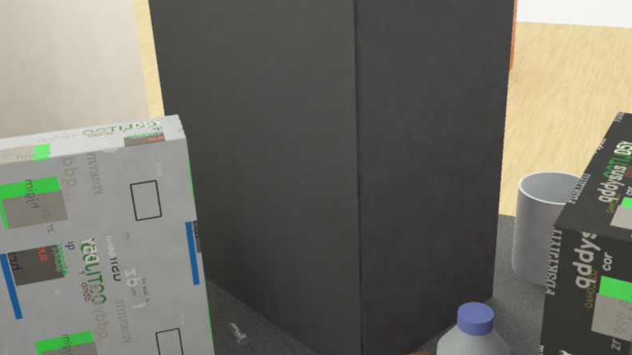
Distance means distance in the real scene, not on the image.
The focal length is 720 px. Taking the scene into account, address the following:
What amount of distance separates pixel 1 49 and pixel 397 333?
63.0 cm

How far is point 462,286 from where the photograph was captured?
0.80 metres

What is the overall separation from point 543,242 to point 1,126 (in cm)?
71.2

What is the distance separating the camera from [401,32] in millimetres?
604

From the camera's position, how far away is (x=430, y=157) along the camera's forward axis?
685 mm

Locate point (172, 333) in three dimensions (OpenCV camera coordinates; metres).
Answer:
(-0.124, 0.135, 0.622)

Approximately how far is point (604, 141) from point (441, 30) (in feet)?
0.58

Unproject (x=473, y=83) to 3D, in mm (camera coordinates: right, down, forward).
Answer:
(152, -91, 696)

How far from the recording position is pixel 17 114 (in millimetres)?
986

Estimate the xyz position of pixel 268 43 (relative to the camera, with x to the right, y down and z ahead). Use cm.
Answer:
(-4.4, -12.3, 66.0)

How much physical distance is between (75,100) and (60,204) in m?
0.58

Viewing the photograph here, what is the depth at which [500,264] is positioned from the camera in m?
0.91

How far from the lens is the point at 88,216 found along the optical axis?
0.56 m

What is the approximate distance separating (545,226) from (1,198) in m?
0.58

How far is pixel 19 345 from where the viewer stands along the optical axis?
58.5 cm

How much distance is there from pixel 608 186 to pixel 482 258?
34.7cm

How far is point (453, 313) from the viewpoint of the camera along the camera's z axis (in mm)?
802

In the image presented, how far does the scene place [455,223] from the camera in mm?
750
